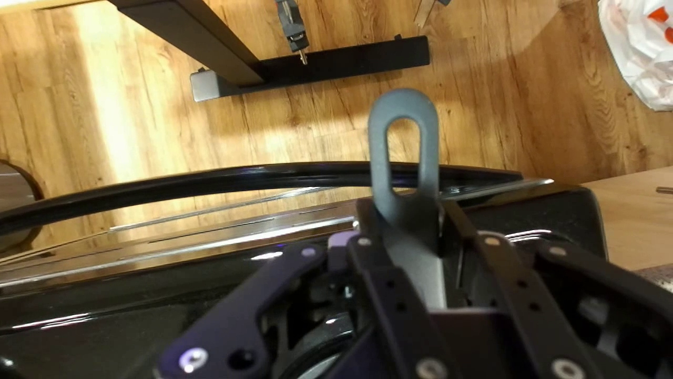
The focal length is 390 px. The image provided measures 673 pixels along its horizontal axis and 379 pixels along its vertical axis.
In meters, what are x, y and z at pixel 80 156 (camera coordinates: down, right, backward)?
(-0.107, -0.806, -1.203)

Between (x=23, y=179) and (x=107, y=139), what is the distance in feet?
0.924

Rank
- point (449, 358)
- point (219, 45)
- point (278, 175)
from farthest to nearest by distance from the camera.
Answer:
point (219, 45) → point (278, 175) → point (449, 358)

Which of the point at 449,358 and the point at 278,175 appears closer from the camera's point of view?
the point at 449,358

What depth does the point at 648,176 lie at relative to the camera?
953 mm

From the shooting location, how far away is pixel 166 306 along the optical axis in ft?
0.894

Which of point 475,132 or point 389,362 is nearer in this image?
point 389,362

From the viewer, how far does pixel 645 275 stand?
0.324 meters

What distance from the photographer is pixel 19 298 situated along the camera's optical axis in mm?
272

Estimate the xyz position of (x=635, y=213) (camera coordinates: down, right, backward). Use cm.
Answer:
(3.9, 49.4, -64.3)

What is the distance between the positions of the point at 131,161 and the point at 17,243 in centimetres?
43.8

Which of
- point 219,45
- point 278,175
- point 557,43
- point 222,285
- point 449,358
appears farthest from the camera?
point 557,43

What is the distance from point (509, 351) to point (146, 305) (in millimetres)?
258

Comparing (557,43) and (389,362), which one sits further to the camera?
(557,43)

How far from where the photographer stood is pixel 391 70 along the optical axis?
1120 millimetres

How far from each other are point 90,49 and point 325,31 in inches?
28.49

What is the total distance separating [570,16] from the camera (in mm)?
1134

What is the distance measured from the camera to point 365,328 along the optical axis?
0.305ft

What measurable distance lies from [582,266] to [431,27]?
1.167 m

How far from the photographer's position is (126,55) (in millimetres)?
1177

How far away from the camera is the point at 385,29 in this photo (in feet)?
3.765

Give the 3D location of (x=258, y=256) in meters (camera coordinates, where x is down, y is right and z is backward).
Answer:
(0.045, -0.055, -0.265)

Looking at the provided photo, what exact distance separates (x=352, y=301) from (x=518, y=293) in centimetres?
4.3
